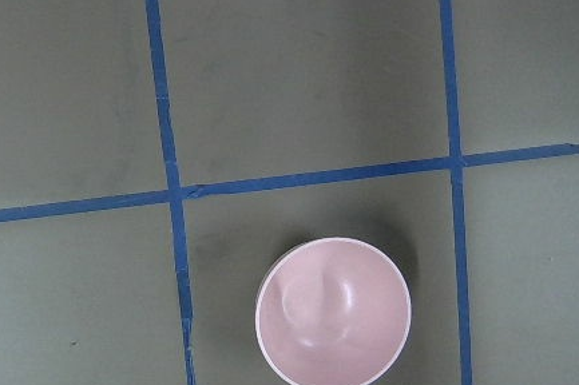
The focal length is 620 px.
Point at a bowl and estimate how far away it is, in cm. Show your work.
Pixel: (332, 314)
Opposite edges: (254, 316), (411, 316)
Span in the image = 411 - 254 = 157 px
Actual span ≈ 11.8 cm
Distance from the camera = focal length × actual span / span in the image = 620 × 11.8 / 157 = 46.6 cm
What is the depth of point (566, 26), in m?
0.515
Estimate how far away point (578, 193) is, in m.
0.531
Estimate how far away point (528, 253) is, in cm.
53.2
